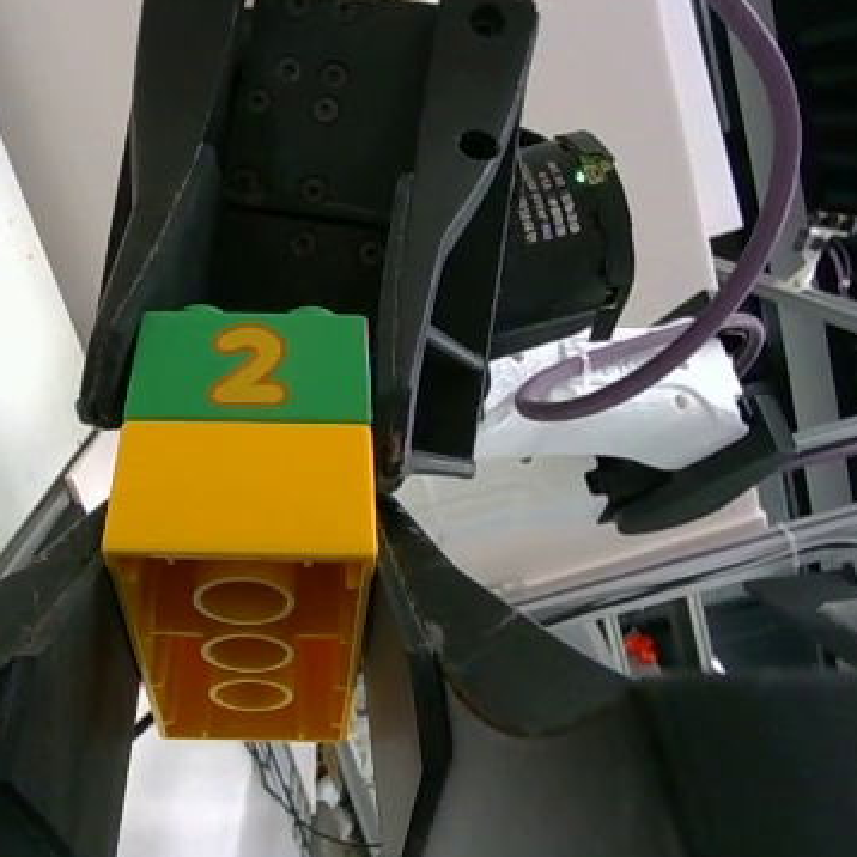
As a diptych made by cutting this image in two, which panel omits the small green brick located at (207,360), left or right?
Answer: right
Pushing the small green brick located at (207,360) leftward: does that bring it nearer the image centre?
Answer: no
